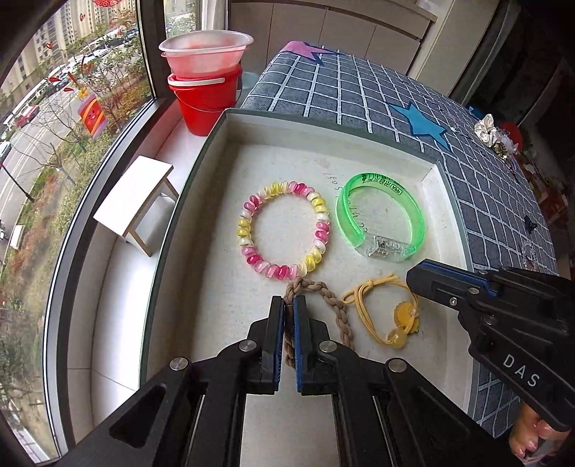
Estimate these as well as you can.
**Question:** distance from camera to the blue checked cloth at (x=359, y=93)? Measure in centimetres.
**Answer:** 27.2 cm

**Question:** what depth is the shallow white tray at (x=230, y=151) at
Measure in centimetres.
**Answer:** 17.4 cm

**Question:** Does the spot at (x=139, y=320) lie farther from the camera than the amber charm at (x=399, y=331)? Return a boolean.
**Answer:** true

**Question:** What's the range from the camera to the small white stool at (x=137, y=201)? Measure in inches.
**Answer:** 21.4 in

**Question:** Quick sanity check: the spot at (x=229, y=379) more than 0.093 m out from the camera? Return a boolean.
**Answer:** false

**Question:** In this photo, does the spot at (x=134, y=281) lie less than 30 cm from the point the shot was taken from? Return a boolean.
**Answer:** false

